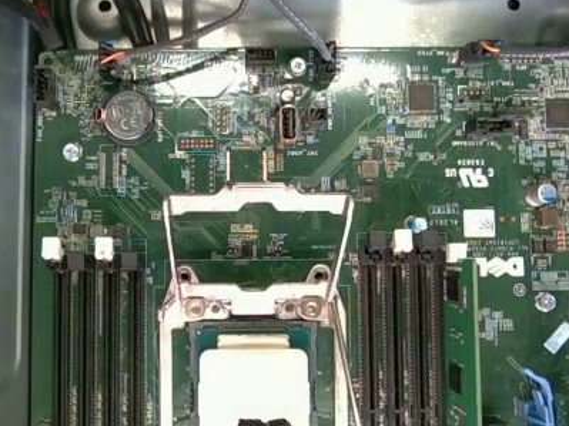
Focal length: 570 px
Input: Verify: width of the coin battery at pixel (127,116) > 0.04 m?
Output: no
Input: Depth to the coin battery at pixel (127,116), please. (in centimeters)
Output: 23.1 cm
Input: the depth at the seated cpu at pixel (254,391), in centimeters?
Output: 21.9 cm
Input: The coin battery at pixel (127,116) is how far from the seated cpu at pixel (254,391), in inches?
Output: 4.8 in
